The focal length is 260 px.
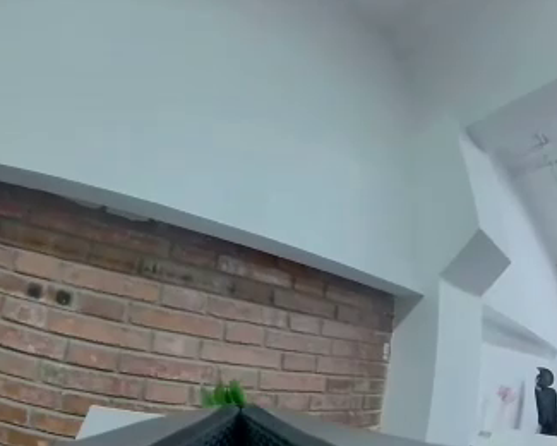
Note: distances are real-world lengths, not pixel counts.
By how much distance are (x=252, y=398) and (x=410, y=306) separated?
658 mm

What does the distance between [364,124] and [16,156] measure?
1066mm

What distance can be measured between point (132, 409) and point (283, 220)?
57.9 centimetres

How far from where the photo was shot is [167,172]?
1.739ft

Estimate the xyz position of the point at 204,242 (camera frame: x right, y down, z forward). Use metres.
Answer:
(-0.191, 0.048, 0.655)

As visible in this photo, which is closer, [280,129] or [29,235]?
[29,235]

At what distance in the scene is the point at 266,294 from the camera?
2.285ft

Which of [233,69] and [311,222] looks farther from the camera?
[233,69]

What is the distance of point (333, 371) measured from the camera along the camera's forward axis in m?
0.725

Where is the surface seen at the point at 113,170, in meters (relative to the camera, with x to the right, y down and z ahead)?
(-0.329, -0.121, 0.472)

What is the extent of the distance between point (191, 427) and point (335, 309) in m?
0.793

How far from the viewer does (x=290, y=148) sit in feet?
2.417

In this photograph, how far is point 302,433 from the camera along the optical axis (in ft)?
0.229

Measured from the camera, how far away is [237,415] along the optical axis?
83mm

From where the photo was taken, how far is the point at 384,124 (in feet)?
3.558

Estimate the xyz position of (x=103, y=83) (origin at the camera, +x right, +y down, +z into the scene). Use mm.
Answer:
(-400, -361, 526)

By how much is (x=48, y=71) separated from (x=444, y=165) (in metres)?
1.282

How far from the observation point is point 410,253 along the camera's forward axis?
887 millimetres

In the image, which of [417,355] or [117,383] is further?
[417,355]

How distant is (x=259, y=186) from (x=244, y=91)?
1.003 ft

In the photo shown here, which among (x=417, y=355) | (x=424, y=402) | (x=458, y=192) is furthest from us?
(x=458, y=192)

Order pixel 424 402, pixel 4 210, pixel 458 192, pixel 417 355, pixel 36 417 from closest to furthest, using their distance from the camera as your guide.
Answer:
pixel 36 417 < pixel 4 210 < pixel 424 402 < pixel 417 355 < pixel 458 192

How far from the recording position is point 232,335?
60.7 centimetres
